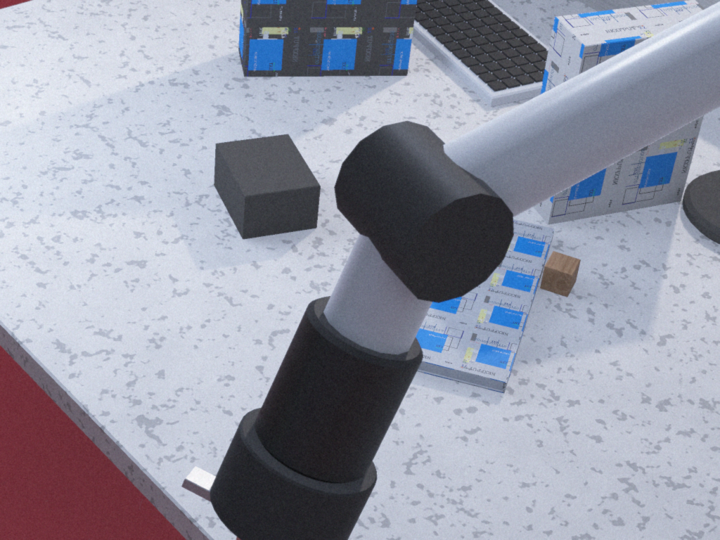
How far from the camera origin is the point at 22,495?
81.05 inches

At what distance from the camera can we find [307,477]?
79.3cm

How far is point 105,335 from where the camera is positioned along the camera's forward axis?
136.6 cm

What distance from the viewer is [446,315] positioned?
1411mm

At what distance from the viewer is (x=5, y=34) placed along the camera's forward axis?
1767 mm

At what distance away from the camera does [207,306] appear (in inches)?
55.52

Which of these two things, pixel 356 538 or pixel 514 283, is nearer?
pixel 356 538

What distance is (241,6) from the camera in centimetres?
174.3

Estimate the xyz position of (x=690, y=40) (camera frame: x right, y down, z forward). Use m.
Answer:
(0.167, -0.116, 0.778)

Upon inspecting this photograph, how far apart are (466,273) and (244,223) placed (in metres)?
0.748

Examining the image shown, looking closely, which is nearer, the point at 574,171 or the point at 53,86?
the point at 574,171

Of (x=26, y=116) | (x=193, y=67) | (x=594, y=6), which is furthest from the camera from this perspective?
(x=594, y=6)

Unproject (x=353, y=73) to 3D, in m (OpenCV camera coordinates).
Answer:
(-0.008, -0.225, 1.762)

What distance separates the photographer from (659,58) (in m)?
0.774

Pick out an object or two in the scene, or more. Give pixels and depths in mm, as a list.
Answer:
- box [266,186]: 1481 mm

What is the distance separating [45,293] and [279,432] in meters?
0.665

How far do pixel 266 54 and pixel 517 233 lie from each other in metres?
0.389

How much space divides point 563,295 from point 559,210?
121 millimetres
